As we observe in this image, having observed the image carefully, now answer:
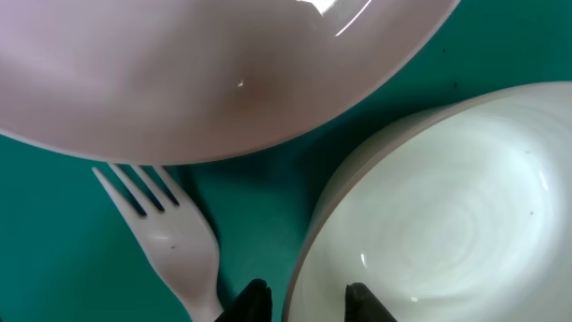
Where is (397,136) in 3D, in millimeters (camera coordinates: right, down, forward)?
(35, -8, 107)

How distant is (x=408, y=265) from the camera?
0.123 meters

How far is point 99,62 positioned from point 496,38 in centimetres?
12.4

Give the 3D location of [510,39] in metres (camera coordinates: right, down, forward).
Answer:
(0.073, -0.040, 0.109)

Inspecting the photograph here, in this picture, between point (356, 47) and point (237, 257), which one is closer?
point (356, 47)

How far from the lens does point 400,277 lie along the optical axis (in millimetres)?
125

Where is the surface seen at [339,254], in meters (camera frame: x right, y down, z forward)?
(0.019, 0.033, 0.120)

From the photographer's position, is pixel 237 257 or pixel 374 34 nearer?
pixel 374 34

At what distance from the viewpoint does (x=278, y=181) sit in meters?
0.122

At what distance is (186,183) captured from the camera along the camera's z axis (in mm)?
122

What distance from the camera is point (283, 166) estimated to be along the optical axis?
121mm

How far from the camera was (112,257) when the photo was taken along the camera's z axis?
5.10 inches

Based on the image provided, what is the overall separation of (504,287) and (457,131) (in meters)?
0.066

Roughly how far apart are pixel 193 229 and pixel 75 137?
0.147 ft

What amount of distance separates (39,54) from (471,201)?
0.144m

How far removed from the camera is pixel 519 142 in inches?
4.21

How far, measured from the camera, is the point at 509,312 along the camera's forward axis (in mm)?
122

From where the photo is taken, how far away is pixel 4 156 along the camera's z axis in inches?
4.71

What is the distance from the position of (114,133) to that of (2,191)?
0.053 m

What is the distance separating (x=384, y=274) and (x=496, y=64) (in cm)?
8.1
